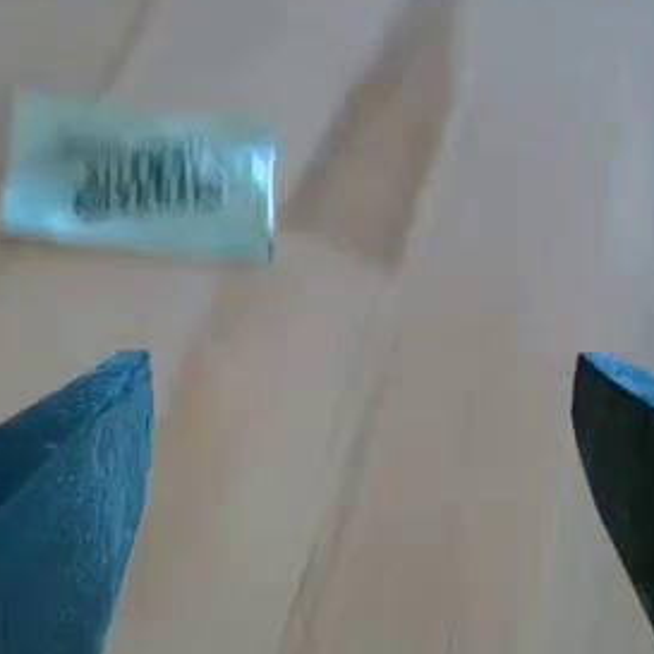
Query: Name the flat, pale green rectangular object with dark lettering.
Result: A small sachet
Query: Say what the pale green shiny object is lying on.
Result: A wooden surface
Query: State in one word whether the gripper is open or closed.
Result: Open
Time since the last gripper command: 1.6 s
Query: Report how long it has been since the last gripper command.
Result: It has been 1.6 seconds since the last gripper command.
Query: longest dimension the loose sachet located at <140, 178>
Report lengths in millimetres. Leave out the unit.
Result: 63
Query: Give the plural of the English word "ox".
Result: Oxen
